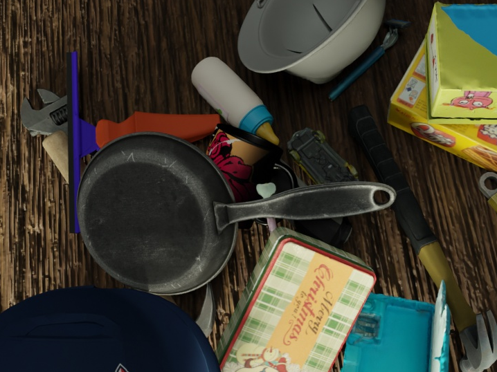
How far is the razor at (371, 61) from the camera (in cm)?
82.7
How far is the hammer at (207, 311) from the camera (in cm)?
76.5
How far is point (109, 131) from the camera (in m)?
0.761
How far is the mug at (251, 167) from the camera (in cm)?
73.2
